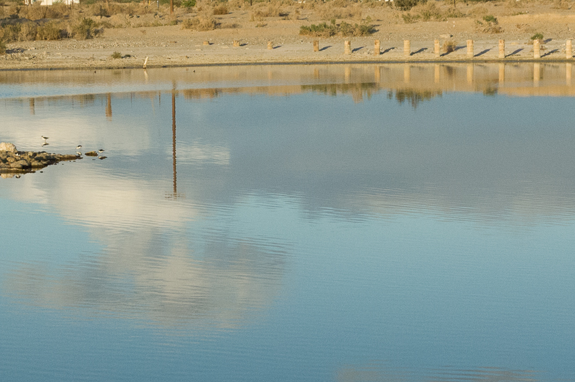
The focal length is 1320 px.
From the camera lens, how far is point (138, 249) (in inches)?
500

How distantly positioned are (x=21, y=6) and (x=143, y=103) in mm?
41700

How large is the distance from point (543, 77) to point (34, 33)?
25301 mm

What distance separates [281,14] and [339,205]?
50.2 m

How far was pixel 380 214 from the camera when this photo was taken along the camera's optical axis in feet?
48.4

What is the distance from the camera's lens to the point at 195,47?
49816 mm

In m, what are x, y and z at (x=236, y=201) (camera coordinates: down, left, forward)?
(0.12, 0.61, 15.79)

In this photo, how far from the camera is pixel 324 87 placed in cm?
3342

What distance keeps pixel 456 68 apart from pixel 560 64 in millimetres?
3406

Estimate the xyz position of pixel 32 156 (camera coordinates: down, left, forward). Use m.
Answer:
(-0.51, 3.78, 19.43)

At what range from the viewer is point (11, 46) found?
5080 cm

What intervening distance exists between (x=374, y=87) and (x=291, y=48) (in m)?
15.7

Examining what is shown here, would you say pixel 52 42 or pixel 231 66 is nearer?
pixel 231 66

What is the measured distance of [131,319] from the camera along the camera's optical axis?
991cm

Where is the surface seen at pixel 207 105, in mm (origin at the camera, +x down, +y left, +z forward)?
(-1859, 1754, 28833)

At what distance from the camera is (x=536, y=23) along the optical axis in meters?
52.0

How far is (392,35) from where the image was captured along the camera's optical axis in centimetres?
5151

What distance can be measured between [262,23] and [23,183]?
4089 centimetres

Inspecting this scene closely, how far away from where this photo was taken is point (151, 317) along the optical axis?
993cm
